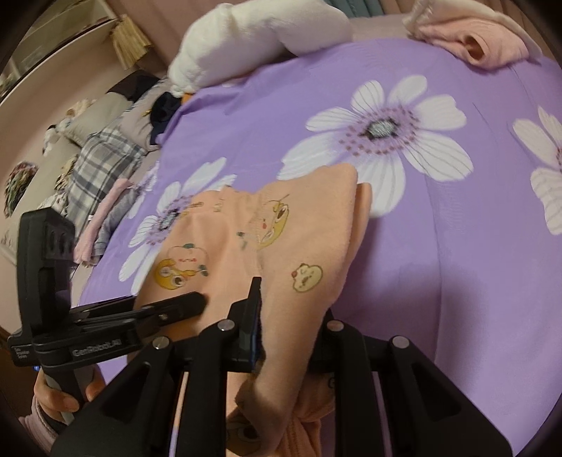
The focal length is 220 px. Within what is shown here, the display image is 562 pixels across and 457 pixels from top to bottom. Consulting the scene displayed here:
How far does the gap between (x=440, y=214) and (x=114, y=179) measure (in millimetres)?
947

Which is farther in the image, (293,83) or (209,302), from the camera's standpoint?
(293,83)

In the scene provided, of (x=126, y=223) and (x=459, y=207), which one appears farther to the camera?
(x=126, y=223)

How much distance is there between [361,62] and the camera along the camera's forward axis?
0.276 meters

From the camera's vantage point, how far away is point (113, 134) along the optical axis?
71.9cm

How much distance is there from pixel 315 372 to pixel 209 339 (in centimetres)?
4.2

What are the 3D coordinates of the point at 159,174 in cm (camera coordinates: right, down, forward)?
(-29.1, -13.3, 44.2)

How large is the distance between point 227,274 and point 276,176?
5.41 inches

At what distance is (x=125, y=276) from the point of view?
29.2 cm

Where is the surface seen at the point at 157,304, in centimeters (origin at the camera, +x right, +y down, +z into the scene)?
(-8.7, 5.2, 12.6)

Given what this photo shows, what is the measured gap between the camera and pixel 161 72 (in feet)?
3.561

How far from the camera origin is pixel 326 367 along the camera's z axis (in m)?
0.067

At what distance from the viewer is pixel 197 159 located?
1.335ft

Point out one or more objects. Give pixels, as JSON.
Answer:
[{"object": "garment", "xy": [299, 246]}]

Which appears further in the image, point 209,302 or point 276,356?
point 209,302

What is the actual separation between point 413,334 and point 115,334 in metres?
0.173

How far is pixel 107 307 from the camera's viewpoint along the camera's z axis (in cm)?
13.5

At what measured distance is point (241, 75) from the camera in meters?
0.407
